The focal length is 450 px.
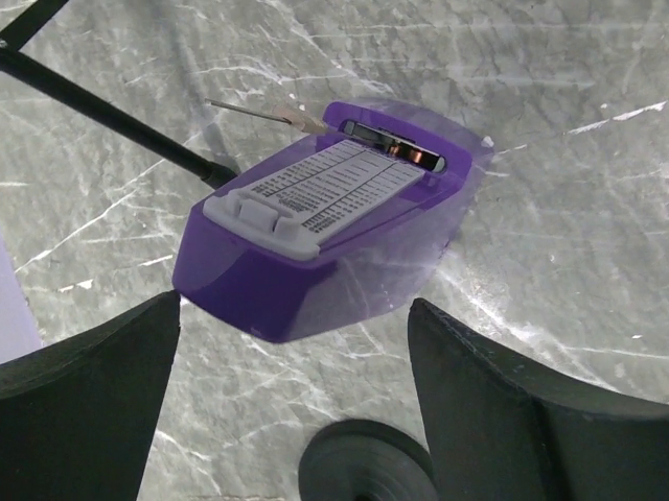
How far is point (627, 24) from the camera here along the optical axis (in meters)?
0.241

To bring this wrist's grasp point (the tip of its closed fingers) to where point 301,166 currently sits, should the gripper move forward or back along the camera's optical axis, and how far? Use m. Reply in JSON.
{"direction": "forward", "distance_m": 0.019}

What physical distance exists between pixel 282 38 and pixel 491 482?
29.2 centimetres

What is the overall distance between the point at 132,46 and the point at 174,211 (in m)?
0.130

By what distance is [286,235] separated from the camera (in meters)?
0.123

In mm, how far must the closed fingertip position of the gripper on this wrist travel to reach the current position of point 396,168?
84

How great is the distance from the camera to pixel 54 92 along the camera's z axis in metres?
0.225

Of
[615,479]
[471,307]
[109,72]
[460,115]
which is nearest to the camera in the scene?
[615,479]

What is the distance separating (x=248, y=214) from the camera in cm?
12.5

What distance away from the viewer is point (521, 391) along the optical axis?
7.7 centimetres

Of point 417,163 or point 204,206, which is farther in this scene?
point 417,163

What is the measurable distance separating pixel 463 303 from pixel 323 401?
0.133 m

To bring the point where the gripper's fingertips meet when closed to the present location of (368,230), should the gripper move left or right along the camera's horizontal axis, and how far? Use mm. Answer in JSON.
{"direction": "right", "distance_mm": 24}

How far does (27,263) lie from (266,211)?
0.411m

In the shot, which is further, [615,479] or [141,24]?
[141,24]

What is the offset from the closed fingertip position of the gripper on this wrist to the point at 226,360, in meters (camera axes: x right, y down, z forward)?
(-0.076, 0.073, 0.221)

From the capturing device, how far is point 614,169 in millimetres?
257

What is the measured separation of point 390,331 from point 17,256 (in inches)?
14.63

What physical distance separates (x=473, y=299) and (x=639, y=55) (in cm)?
16.0

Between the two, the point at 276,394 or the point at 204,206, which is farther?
the point at 276,394

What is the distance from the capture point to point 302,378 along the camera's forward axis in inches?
13.74

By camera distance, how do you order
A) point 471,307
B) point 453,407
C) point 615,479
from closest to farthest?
point 615,479 → point 453,407 → point 471,307

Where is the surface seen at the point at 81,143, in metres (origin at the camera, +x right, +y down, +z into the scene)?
(-0.216, -0.091, 0.372)

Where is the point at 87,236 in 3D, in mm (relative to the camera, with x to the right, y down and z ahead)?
(-221, -13, 391)

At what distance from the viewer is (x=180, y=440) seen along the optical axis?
40.5 cm

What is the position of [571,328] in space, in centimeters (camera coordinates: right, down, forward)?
(14.4, 4.7, 28.0)

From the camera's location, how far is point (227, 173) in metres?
0.318
